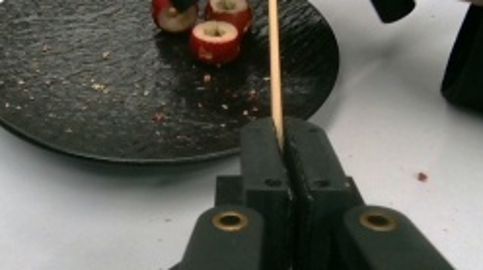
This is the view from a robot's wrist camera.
- Vertically in the frame, which direction is the fruit located at [213, 37] from the round black plate located at [90, 84]: down or up?
- up
- For the fruit located at [213, 37] to end up at the round black plate located at [90, 84], does it shift right or left?
- left
- Is the fruit located at [213, 37] too broad to fit between fingers with a 10 millimetres opening? Answer yes or no.
- yes
